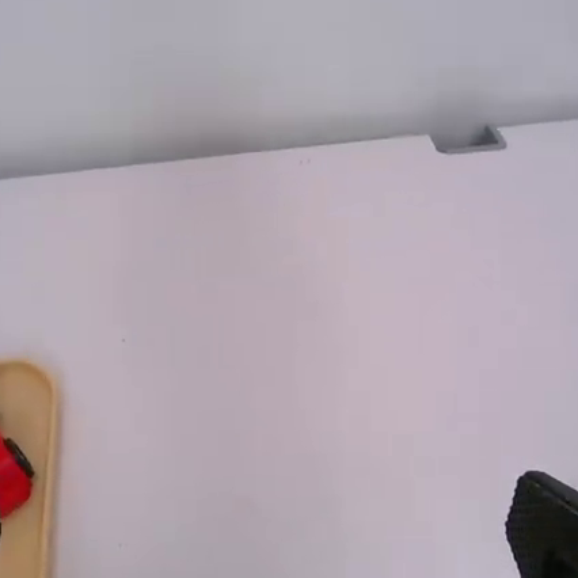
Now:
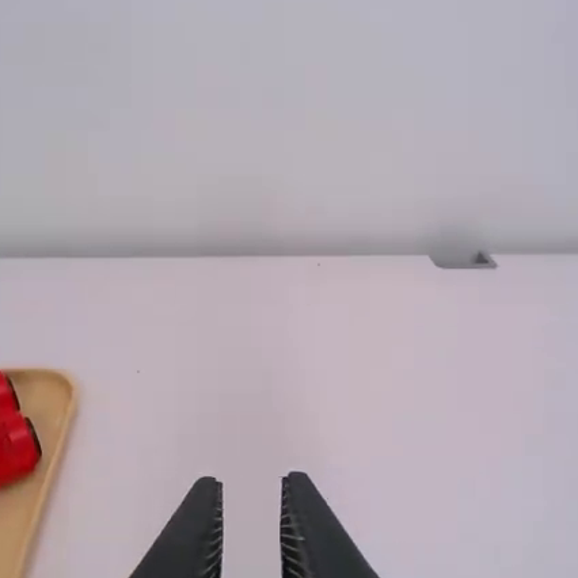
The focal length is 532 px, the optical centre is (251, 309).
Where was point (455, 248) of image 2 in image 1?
[458, 120]
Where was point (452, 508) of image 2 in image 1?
[465, 481]
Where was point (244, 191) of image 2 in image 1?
[209, 78]
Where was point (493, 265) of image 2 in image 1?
[501, 144]
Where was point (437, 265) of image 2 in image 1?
[439, 149]
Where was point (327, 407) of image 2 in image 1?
[330, 368]
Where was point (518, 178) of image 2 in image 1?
[542, 29]
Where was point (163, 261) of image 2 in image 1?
[122, 174]
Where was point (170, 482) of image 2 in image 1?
[175, 483]
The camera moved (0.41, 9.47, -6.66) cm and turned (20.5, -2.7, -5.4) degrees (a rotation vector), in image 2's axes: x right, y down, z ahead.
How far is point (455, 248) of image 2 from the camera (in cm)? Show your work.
Same point in image 1: (458, 120)
Lens distortion: small
With the camera's turn undone = (458, 120) rotated by (-20.5, 2.7, 5.4) degrees = (483, 336)
Parallax in y = 336 - 248 = 88 px
Pixels from centre = 336 - 309 = 27 px
Depth = (focal length * move down - pixels from centre * move ahead) / parallax = (532 * 9.47 - 27 * (-6.66)) / 88 = (5038.04 - (-179.82)) / 88 = 5217.86 / 88 = 59.3 cm
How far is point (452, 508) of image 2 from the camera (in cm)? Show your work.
Same point in image 1: (465, 481)
Lens distortion: small
With the camera's turn undone = (465, 481) rotated by (-20.5, 2.7, 5.4) degrees = (516, 767)
Parallax in y = 767 - 508 = 259 px
Pixels from centre = 767 - 309 = 458 px
Depth = (focal length * move down - pixels from centre * move ahead) / parallax = (532 * 9.47 - 458 * (-6.66)) / 259 = (5038.04 - (-3050.28)) / 259 = 8088.32 / 259 = 31.2 cm
